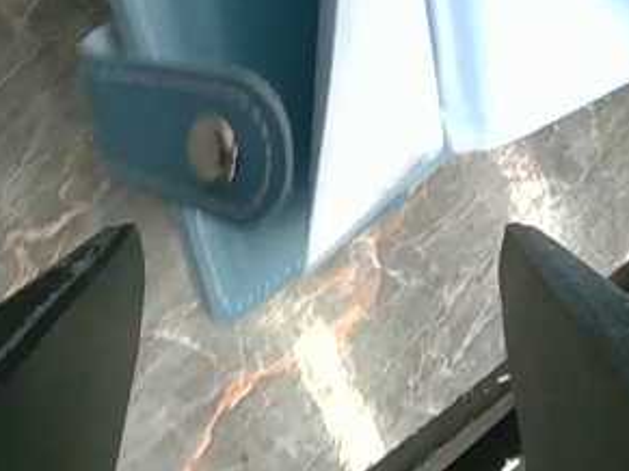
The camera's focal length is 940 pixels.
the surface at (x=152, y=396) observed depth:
213 mm.
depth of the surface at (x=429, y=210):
235 mm.
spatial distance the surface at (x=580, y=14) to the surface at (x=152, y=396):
133 mm.
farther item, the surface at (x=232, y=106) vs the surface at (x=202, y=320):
The surface at (x=202, y=320).
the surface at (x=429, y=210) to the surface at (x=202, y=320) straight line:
63 mm.
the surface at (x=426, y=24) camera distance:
199 mm.
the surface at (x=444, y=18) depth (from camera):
202 mm.
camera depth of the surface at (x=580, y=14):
220 mm.
